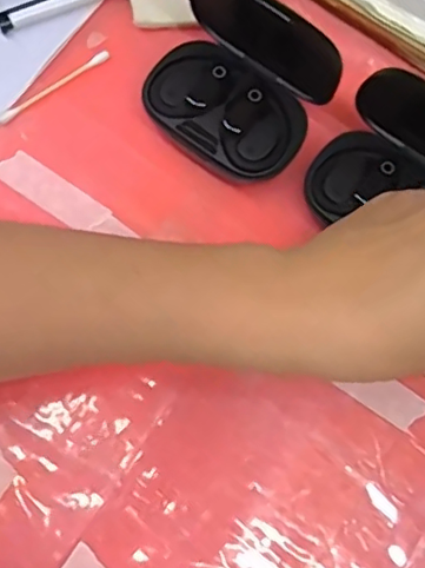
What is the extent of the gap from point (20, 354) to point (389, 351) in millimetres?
143

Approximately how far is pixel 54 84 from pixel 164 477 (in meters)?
0.218

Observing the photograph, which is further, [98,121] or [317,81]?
[98,121]

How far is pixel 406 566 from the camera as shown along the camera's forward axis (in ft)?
1.023

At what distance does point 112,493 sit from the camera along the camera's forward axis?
0.314 m

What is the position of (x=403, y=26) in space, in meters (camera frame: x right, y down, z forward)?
(0.108, -0.146, 0.365)

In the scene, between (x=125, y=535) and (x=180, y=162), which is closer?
(x=125, y=535)

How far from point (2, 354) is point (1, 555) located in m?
0.106

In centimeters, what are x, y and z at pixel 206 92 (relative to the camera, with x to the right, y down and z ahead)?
(-0.3, -9.9, 33.7)

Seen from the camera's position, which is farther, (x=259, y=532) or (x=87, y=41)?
(x=87, y=41)

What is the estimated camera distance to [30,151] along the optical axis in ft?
1.172

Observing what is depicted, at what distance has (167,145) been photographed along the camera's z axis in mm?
361

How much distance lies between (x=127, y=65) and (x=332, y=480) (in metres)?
0.247

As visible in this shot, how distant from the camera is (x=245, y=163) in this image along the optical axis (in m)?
0.334

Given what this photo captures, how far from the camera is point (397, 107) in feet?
1.024

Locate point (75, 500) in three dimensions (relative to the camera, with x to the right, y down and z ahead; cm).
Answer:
(-6.3, 9.9, 31.2)

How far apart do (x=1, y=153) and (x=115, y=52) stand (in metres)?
0.087

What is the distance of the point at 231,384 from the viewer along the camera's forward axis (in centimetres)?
32.9

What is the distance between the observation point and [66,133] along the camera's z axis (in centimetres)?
36.0

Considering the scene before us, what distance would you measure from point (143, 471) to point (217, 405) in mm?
46

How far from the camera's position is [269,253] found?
269mm
